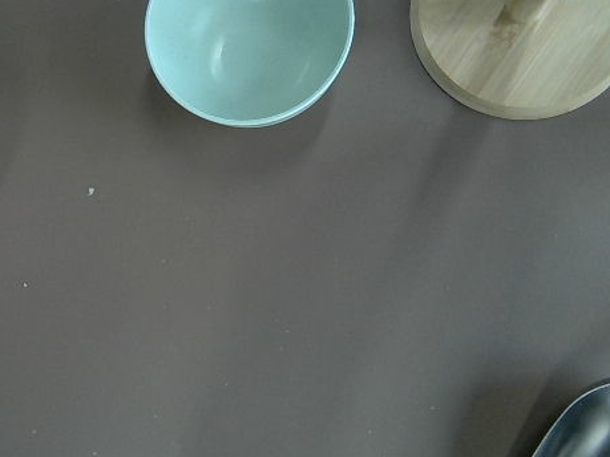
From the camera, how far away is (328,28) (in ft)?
1.320

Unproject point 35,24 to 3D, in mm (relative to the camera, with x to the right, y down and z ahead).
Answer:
(-206, -156, 456)

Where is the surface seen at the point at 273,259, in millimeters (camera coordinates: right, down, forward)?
(-22, 21, 422)

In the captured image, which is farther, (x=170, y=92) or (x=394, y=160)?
(x=394, y=160)

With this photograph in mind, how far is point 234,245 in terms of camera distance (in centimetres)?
42.5

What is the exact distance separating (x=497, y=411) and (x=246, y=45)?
297 mm

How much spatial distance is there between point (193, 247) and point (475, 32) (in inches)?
9.54

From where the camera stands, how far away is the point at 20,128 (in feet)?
1.465

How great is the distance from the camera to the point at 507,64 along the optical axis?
41.6cm

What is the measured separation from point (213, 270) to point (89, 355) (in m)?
0.105

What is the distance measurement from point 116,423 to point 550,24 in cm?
39.7

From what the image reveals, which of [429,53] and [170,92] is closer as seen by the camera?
[170,92]

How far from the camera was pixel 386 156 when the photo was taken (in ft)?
1.394

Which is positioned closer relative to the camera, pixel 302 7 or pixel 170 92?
pixel 170 92

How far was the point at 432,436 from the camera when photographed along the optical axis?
1.315 feet

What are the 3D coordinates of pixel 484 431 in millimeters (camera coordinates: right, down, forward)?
(113, 128, 399)

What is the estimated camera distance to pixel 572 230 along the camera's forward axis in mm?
411

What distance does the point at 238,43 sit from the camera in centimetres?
43.3

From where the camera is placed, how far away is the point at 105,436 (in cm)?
41.5

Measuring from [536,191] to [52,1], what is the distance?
37.9cm

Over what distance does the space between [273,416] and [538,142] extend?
0.254 m
